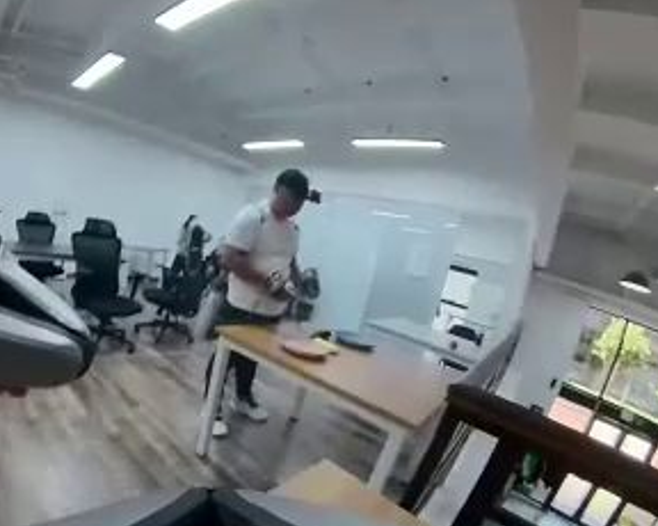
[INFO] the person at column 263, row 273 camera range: 197.2 cm.
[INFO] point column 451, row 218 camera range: 558.4 cm.
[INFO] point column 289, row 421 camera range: 244.5 cm.
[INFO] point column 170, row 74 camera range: 498.4 cm.
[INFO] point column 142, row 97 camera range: 488.7 cm.
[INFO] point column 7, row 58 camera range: 277.6 cm.
